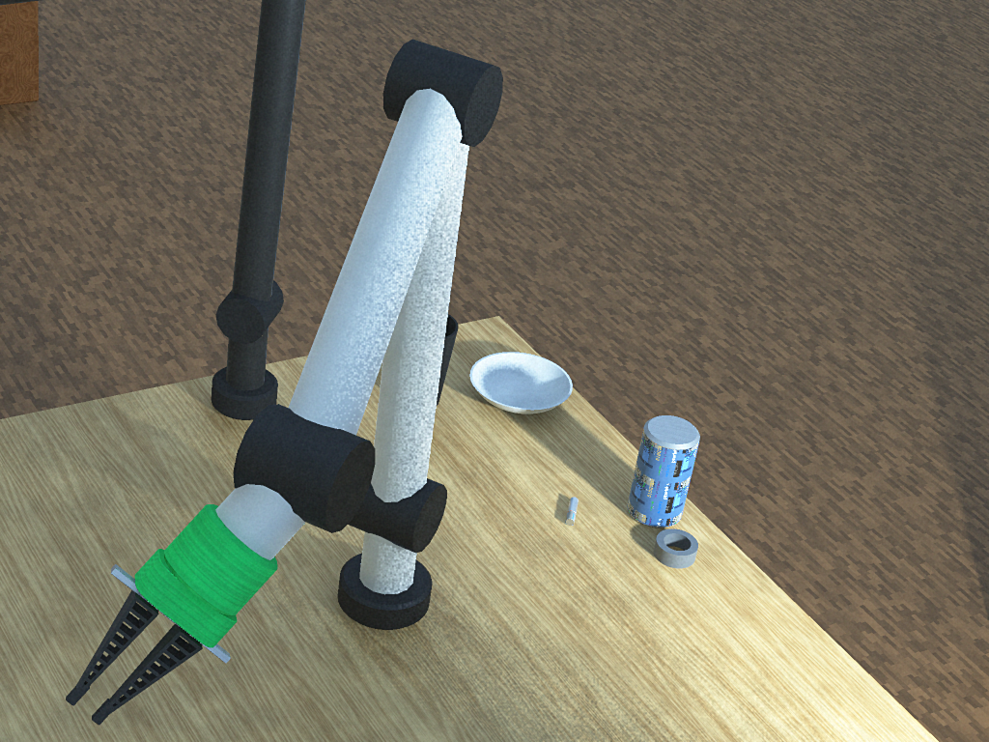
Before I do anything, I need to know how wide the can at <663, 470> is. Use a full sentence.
To grasp the can at <663, 470>, the gripper must open about 0.06 meters.
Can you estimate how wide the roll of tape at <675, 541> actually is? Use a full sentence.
Side to side, the width of the roll of tape at <675, 541> is about 0.05 meters.
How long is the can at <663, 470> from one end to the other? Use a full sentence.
The overall length of the can at <663, 470> works out to 0.13 meters.
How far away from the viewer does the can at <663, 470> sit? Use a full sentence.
The camera is separated from the can at <663, 470> by 2.10 meters.
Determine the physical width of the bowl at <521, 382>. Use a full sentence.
The estimated width of the bowl at <521, 382> is 0.13 meters.
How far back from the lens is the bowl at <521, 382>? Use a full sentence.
From where the picture was taken, the bowl at <521, 382> is about 2.37 meters away.
